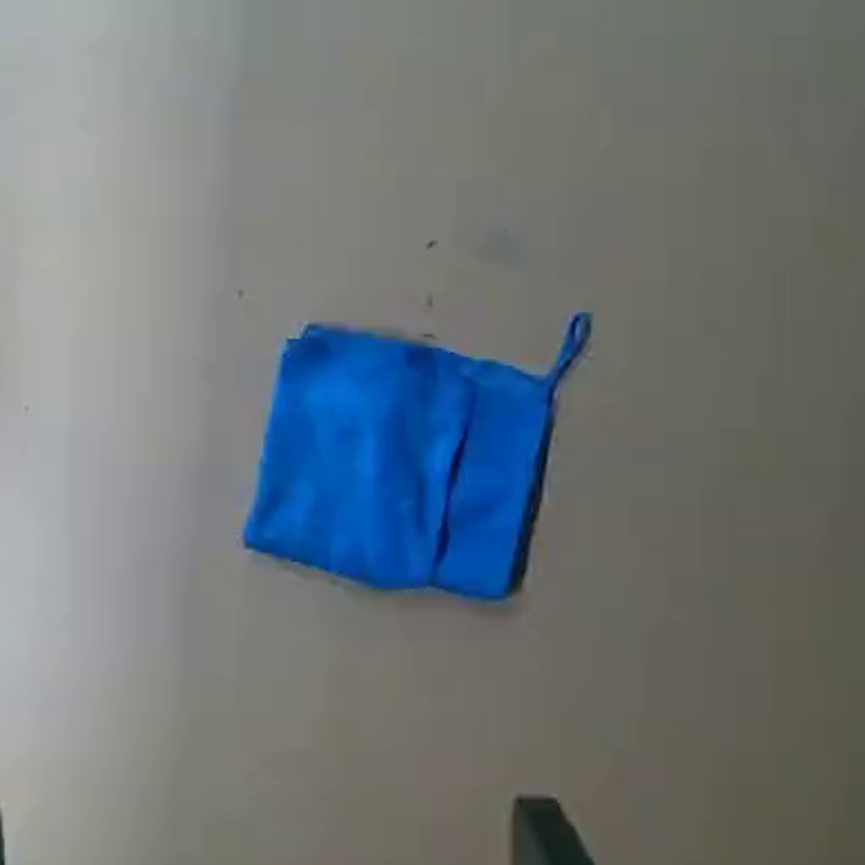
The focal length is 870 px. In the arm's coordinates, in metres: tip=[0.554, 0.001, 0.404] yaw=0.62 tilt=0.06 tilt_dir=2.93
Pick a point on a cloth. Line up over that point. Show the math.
Cloth: at (404, 449)
Going straight down, the gripper lands at: (322, 545)
Error right in the image ≈ 0.050 m
Error up in the image ≈ 0.059 m
Image right, in the arm's axes = (cos(yaw), sin(yaw)) = (cos(0.62), sin(0.62)) = (0.814, 0.581)
Image up, in the arm's axes = (-sin(yaw), cos(yaw)) = (-0.581, 0.814)
Move = error right · image right + error up · image up = 0.050 · (0.814, 0.581) + 0.059 · (-0.581, 0.814) = (0.006, 0.077) m
New position = tip + move = (0.554, 0.001) + (0.006, 0.077) = (0.560, 0.078) m
Distance to move = √(0.006² + 0.077²) = 0.077 m
Lined up already (within 0.02 m)? 0.077 ≥ 0.02, so no
